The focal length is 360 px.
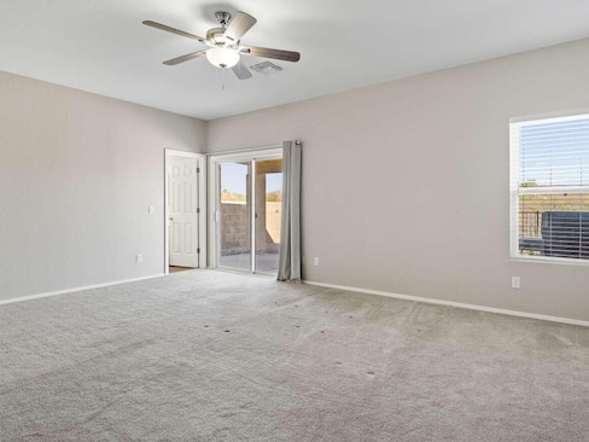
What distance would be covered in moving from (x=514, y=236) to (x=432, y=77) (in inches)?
83.0

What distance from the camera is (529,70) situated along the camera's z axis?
3652 millimetres

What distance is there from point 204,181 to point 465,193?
4.77 m

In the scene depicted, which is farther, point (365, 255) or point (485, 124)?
point (365, 255)

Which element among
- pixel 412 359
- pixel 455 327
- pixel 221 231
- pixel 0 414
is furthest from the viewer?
pixel 221 231

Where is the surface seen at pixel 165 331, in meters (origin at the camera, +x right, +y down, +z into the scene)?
(-1.22, 1.05, 3.51)

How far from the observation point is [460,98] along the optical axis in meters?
4.08

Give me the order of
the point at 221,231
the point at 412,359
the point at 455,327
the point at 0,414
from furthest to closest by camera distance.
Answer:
the point at 221,231 > the point at 455,327 > the point at 412,359 > the point at 0,414

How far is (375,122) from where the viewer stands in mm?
4797

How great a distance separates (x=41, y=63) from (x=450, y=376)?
5.23 m

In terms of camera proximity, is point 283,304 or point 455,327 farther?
point 283,304

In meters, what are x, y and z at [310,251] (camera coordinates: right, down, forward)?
(0.26, 0.47, 5.55)

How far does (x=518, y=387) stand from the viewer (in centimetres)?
231

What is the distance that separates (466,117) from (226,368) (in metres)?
3.66

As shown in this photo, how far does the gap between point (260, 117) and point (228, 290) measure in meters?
2.96

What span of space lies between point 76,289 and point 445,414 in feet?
16.6

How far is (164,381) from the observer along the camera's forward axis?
8.25ft

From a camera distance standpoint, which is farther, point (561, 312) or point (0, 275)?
point (0, 275)

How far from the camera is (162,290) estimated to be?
5180 mm

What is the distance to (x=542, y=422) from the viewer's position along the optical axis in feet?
6.32

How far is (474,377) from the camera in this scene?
2458 mm

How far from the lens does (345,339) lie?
3.20 meters

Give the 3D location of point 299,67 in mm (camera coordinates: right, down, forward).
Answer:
(72, -1835, 4225)
